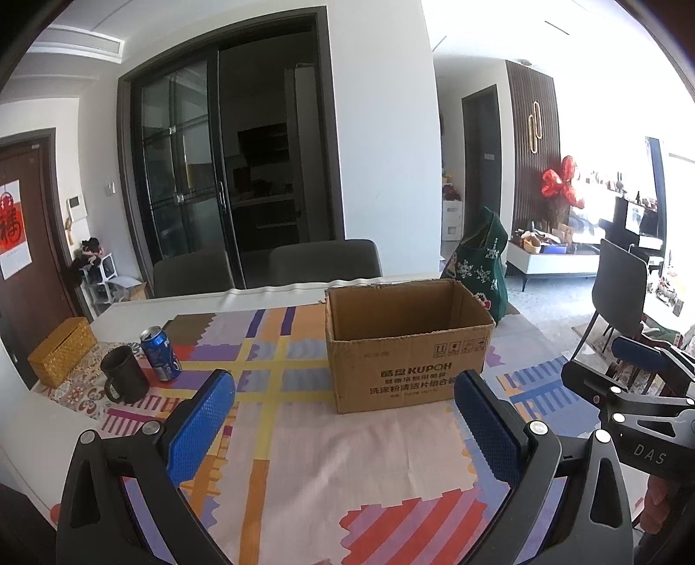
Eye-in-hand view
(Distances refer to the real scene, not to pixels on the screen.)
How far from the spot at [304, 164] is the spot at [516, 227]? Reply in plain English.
The distance is about 2.11 meters.
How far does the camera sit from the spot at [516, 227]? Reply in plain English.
About 2.23 meters.
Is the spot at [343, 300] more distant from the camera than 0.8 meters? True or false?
False.
